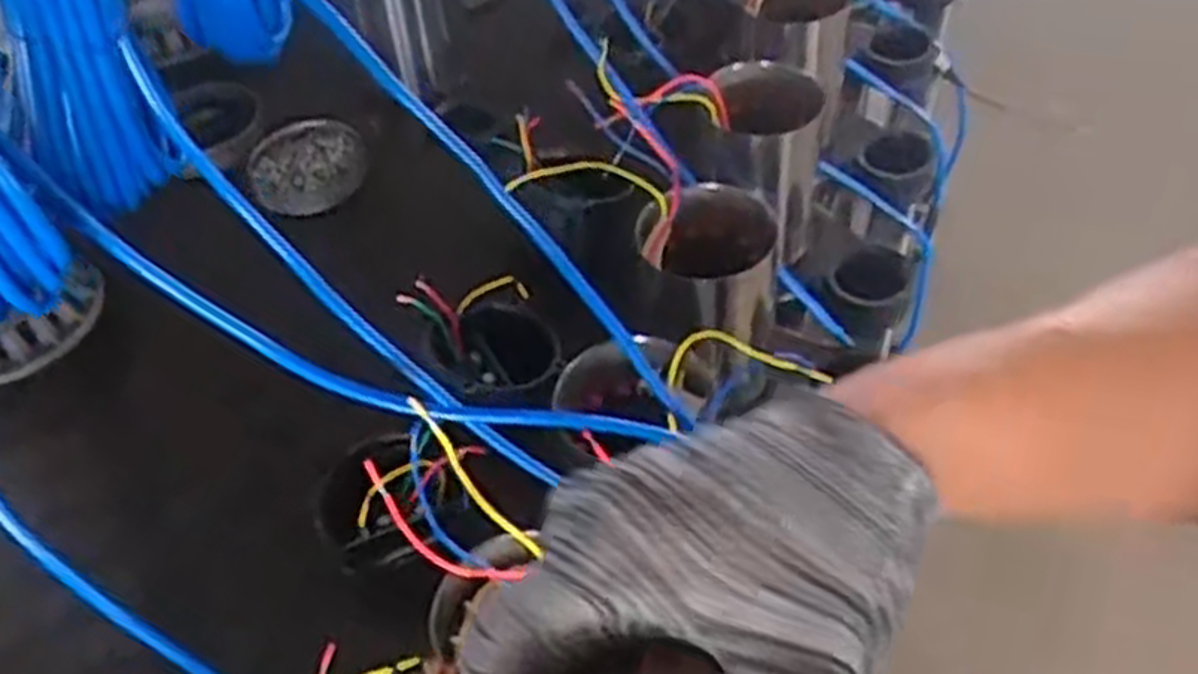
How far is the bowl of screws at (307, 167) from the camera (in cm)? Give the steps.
Edges: (244, 168), (368, 168)
Physical size ≈ 11.9 cm
Size in the image = 368 − 244 = 124 px
Focal length ≈ 1100 px
Distance = focal length × physical size / size in the image = 1100 × 11.9 / 124 = 105.6 cm
